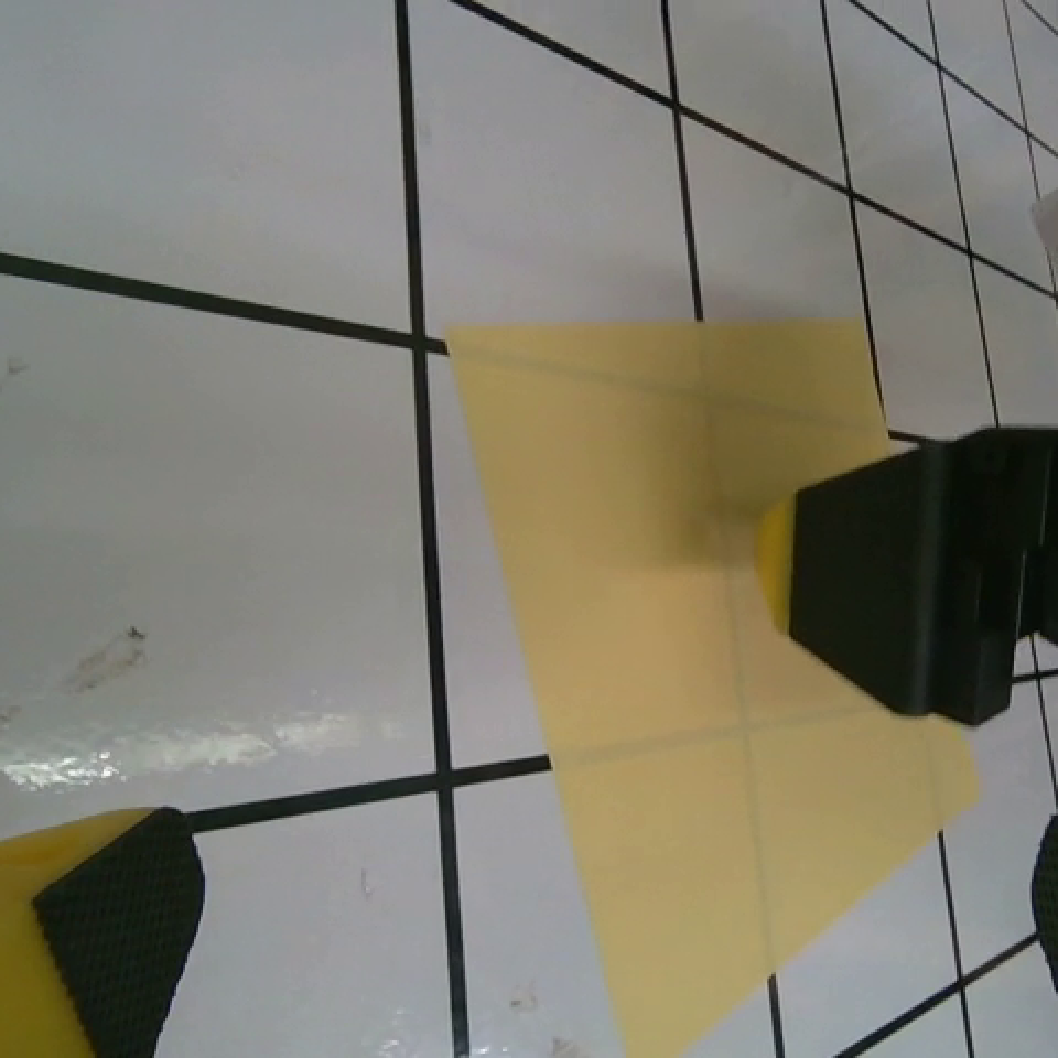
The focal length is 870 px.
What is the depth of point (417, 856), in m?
0.18
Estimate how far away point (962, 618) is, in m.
0.18
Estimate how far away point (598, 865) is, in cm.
21.2
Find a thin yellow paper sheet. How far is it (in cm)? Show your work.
Position in the image: (743, 792)
Endpoints: (652, 325), (806, 941)
Size in the image = √((806 − 652)² + (941 − 325)²) = 635 px
Actual size ≈ 18.7 cm
Depth = focal length × actual size / size in the image = 870 × 18.7 / 635 = 25.6 cm
